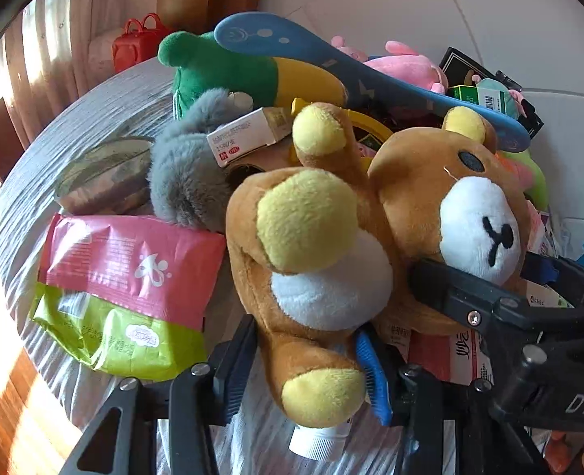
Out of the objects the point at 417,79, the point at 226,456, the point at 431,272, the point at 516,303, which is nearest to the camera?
the point at 516,303

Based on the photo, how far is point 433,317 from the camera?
0.09 m

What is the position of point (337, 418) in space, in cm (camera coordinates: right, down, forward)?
(1.5, 6.0, 6.7)

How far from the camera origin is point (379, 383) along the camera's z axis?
2.73 inches

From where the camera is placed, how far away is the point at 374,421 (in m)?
0.14

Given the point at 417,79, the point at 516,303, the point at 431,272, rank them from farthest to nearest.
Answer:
the point at 417,79 > the point at 431,272 > the point at 516,303

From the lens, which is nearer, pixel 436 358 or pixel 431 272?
pixel 431 272

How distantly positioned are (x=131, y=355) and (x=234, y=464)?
93mm

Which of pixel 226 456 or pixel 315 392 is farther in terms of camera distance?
pixel 226 456

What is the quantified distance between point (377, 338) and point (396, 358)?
0.045ft

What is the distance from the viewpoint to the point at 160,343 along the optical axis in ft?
0.37

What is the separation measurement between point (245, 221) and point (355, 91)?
17.6 centimetres

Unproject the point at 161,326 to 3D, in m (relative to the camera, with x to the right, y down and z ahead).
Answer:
(-0.072, 0.047, 0.118)

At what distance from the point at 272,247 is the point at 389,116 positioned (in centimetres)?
20.2

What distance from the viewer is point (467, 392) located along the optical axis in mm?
55

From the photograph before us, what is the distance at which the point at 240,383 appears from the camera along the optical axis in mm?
77

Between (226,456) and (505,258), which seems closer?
(505,258)

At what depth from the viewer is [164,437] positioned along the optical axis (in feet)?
0.34

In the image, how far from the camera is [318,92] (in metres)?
0.22

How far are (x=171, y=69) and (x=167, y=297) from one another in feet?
1.58

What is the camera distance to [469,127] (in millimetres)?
115

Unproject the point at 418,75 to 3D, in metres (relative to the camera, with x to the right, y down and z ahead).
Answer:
(0.119, -0.160, 0.183)

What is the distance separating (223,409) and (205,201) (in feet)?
0.36
